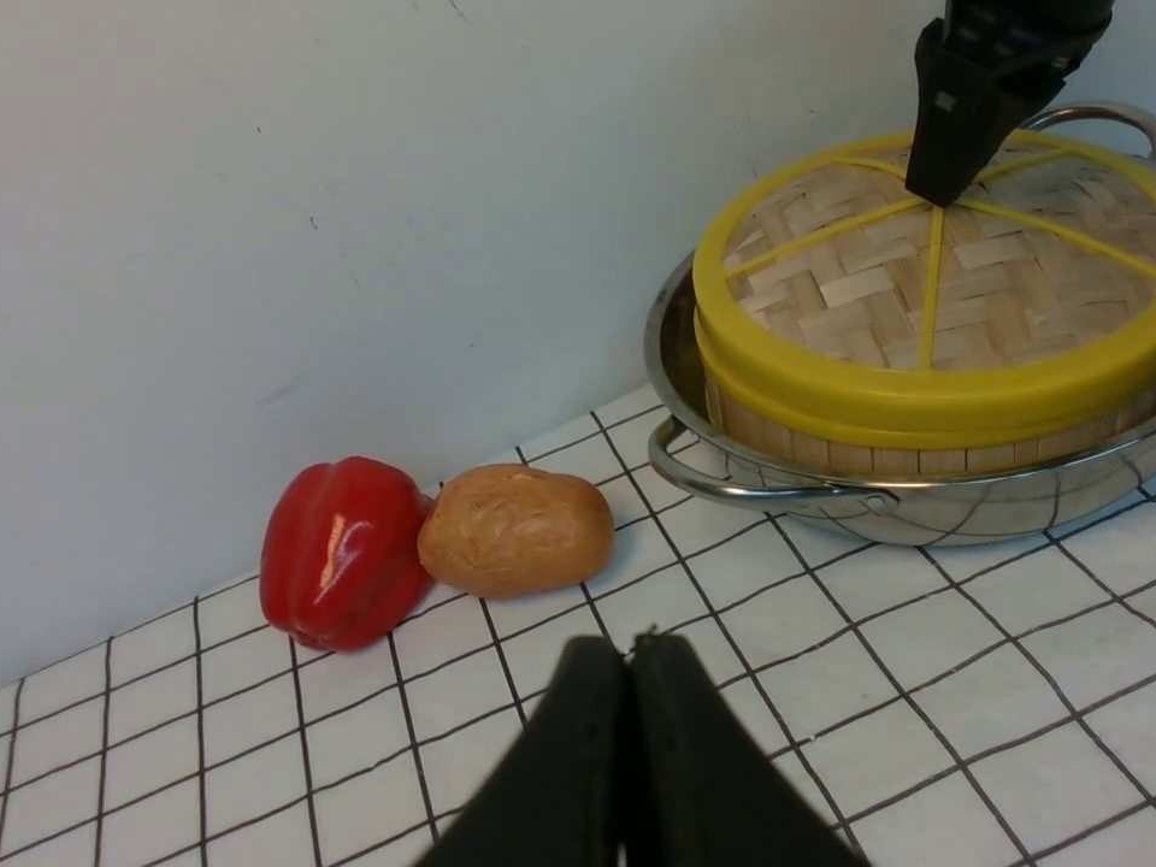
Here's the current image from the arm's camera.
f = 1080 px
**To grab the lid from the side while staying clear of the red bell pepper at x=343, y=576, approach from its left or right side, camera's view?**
right

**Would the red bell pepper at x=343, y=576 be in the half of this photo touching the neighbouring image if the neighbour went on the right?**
no

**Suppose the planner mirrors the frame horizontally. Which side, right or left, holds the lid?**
left

